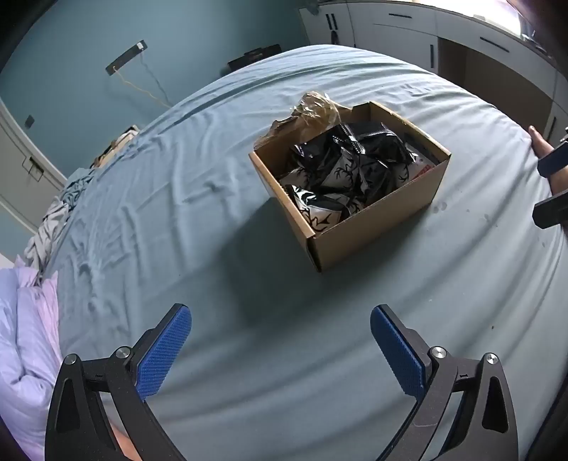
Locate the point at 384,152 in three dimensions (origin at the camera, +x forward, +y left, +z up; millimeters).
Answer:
(181, -98, 85)

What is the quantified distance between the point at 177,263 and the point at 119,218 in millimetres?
260

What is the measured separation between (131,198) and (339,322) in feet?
1.590

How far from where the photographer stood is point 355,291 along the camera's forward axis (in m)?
0.198

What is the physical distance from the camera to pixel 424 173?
160mm

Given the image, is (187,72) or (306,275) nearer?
(306,275)

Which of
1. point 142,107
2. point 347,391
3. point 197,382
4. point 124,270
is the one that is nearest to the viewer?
point 347,391

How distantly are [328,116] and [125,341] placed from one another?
0.402 meters

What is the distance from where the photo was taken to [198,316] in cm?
22.8

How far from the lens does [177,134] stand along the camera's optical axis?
495mm

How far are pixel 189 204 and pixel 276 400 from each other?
29.9 cm

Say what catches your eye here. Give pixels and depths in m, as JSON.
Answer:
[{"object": "bed", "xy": [178, 213], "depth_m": 0.323}]

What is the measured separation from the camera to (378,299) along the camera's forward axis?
188 mm

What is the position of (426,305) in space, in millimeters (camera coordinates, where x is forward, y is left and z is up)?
(169, -137, -61)

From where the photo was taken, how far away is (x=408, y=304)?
17.6cm

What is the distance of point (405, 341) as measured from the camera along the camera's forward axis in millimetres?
71

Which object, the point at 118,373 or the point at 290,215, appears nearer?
the point at 118,373

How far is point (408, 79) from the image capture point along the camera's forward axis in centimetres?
35.4
